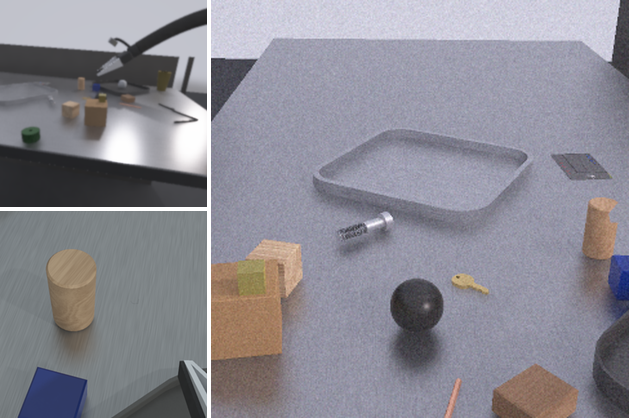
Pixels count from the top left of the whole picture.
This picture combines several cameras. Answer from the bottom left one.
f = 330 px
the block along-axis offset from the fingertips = 3.0 cm
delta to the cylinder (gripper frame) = 0.9 cm to the left, then 1.2 cm up, then 6.3 cm forward
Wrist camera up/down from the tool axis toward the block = down
